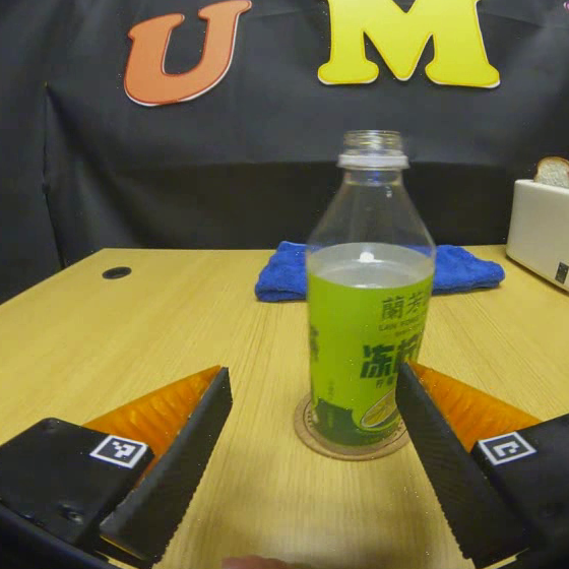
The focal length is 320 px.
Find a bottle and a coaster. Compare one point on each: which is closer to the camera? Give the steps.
Bottle: pixel (372, 251), depth: about 12.3 cm
Coaster: pixel (339, 451), depth: about 15.2 cm
Depths: 12.3 < 15.2
Closer: bottle
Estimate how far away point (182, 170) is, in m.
0.530
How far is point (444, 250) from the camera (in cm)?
45.1
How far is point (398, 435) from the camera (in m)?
0.159
